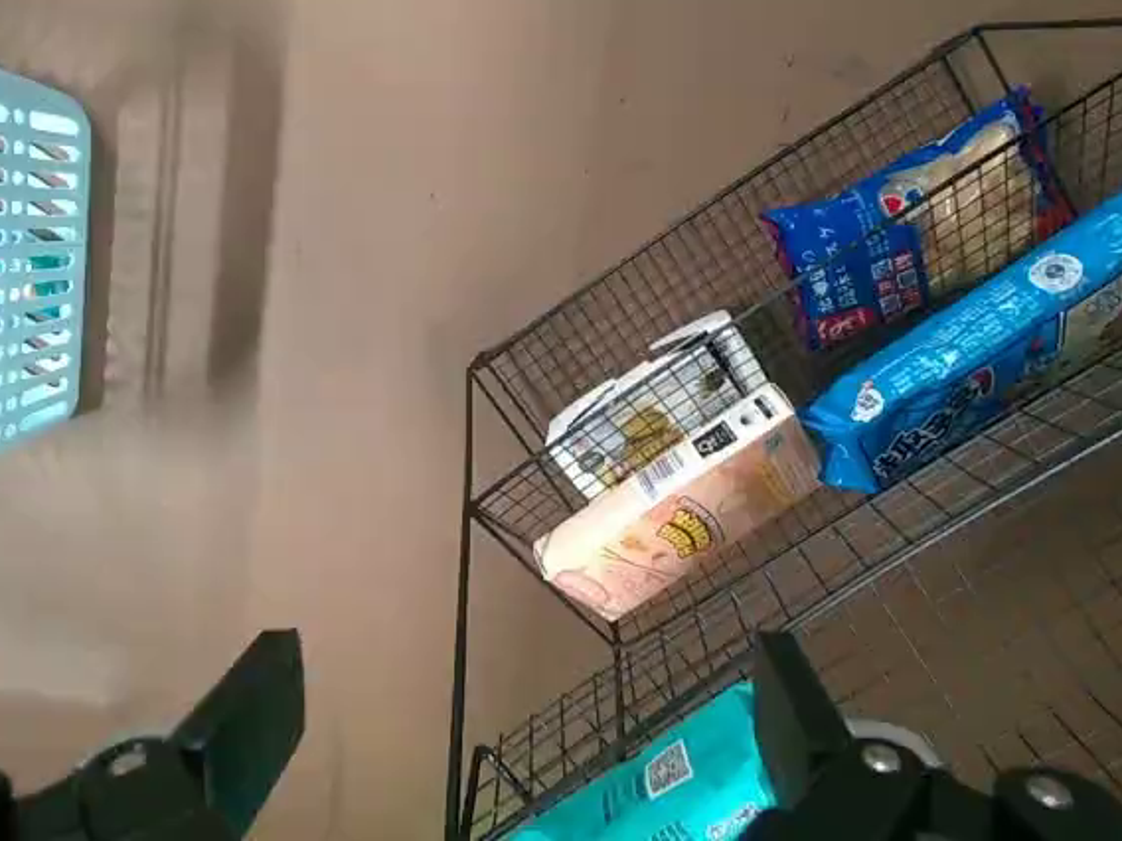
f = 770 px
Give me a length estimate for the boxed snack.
15.1 centimetres

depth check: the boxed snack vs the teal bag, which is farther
The boxed snack

